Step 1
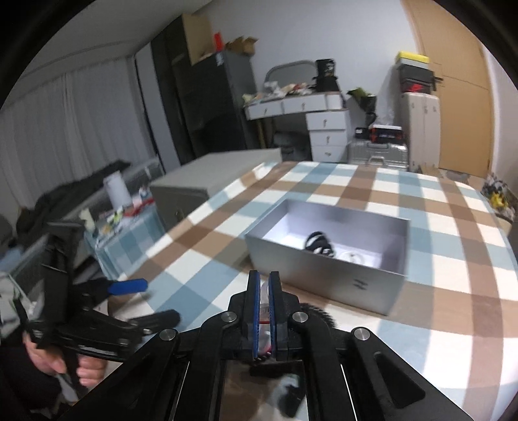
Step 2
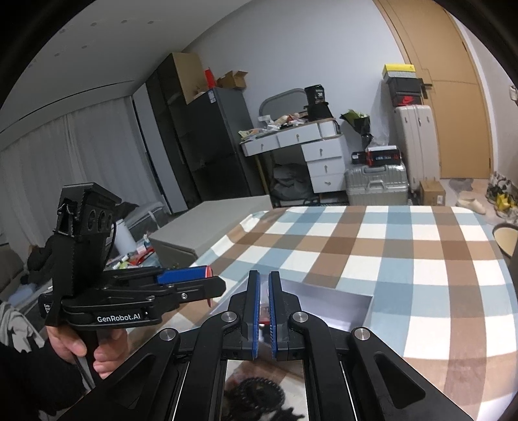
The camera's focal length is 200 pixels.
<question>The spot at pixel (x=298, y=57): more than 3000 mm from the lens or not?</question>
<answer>Nope</answer>
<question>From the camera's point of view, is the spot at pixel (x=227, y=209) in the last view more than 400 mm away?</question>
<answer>Yep</answer>
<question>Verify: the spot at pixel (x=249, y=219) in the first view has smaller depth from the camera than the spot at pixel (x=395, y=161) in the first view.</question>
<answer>Yep</answer>
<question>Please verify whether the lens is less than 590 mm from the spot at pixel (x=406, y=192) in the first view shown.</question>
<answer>Yep</answer>
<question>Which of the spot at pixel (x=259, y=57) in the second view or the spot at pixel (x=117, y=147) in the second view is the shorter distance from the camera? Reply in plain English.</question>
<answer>That's the spot at pixel (x=259, y=57) in the second view.</answer>
